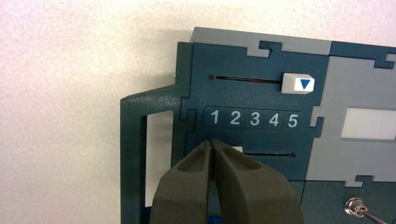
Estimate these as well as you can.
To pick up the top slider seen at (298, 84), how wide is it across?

1.3cm

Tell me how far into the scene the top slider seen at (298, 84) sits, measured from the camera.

13.2cm

